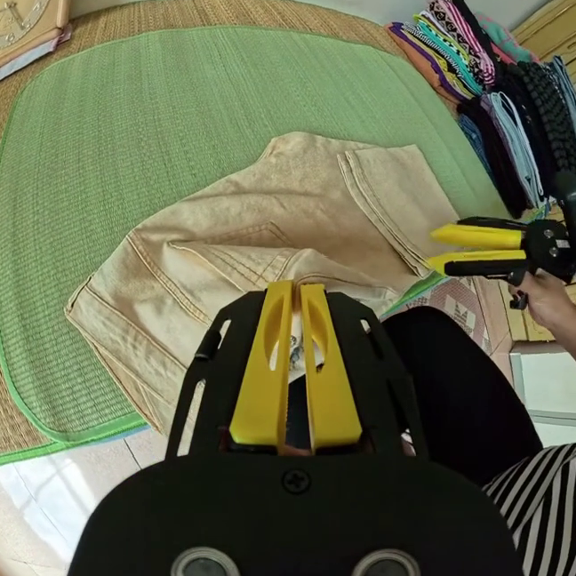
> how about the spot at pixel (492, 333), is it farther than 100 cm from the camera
yes
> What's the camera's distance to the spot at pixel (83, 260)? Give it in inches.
about 11.1 in
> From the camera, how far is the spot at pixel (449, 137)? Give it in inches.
about 23.6 in
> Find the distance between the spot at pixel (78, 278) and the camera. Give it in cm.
about 27.5 cm
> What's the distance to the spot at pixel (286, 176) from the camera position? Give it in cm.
about 37.1 cm
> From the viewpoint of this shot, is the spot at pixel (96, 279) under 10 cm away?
no
